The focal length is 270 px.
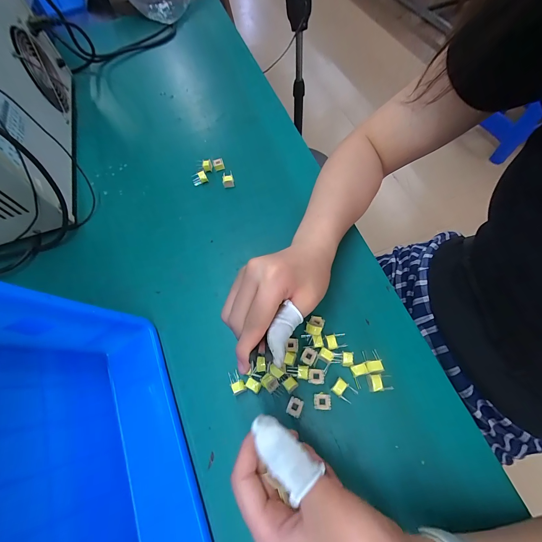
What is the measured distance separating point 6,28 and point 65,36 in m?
0.19

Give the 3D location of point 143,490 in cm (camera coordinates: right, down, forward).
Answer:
(-11.8, 20.4, 24.8)

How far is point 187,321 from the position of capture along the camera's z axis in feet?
1.09

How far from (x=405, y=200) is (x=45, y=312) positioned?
123.9cm

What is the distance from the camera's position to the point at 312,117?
1.57 metres

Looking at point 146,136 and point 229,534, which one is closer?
point 229,534

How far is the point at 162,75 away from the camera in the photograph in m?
0.55

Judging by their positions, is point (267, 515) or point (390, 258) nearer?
point (267, 515)

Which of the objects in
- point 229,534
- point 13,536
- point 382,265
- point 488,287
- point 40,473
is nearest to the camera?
point 13,536

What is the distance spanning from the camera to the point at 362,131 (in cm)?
36.4

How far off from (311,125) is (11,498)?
178.3 cm

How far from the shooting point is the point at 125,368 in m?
0.30

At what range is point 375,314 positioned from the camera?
1.027 ft

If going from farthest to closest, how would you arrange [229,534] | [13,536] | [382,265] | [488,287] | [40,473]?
[382,265] → [488,287] → [229,534] → [40,473] → [13,536]

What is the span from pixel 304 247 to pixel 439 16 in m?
2.50

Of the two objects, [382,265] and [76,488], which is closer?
[76,488]

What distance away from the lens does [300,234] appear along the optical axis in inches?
11.02

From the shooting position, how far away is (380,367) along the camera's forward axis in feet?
0.91

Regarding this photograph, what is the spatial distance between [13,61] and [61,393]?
1.591 feet

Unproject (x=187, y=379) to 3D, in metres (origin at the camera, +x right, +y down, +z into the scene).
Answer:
(-0.094, 0.122, 0.301)

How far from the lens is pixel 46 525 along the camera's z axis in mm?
185

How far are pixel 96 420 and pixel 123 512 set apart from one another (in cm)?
8.1

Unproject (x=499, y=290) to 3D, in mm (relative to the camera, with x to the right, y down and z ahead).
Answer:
(296, 25, 346)
